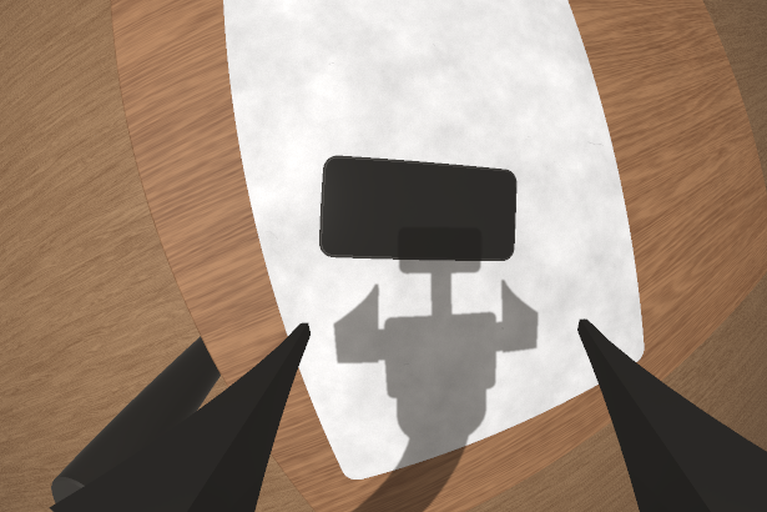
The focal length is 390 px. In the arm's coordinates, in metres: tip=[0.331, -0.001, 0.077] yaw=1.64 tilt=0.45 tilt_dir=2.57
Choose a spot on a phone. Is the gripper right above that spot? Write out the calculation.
Phone: pixel (415, 210)
Spot straight below the gripper: (379, 266)
Gap right in the image ~ 0.027 m
Gap up in the image ~ 0.042 m
Image right, in the arm's axes = (cos(yaw), sin(yaw)) = (cos(1.64), sin(1.64)) = (-0.069, 0.998)
Image up, in the arm's axes = (-sin(yaw), cos(yaw)) = (-0.998, -0.069)
Move = gap right * image right + gap up * image up = 0.027 * (-0.069, 0.998) + 0.042 * (-0.998, -0.069) = (-0.044, 0.024) m
Target = tip + move = (0.331, -0.001) + (-0.044, 0.024) = (0.287, 0.023) m
Length of the move = sqrt((-0.044)**2 + 0.024**2) = 0.050 m
Lined up (within 0.02 m)? 0.050 >= 0.02, so no
